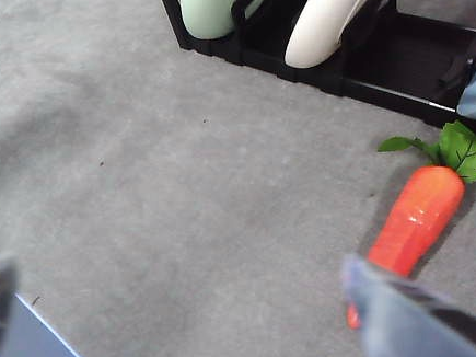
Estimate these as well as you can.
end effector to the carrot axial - 21.8 cm.
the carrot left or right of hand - Right.
